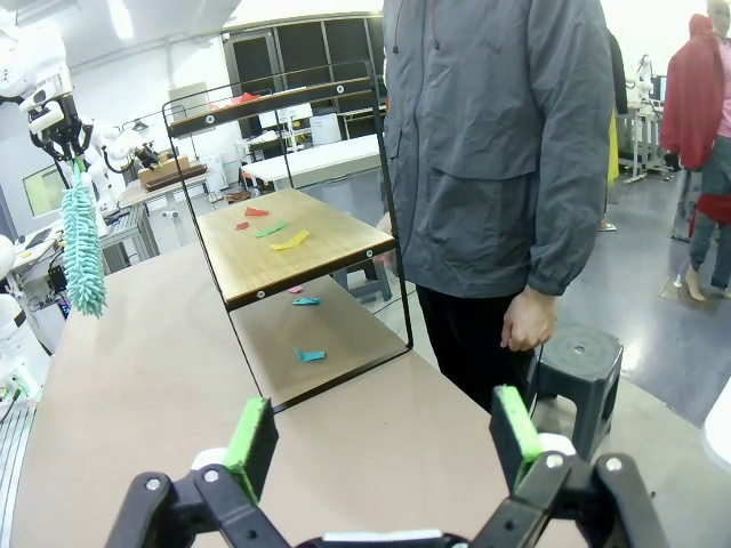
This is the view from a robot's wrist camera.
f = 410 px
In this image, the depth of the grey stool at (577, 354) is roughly 42.1in.
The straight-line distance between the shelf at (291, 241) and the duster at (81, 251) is 17.6in.
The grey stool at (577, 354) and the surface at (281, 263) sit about 37.8in from each other.
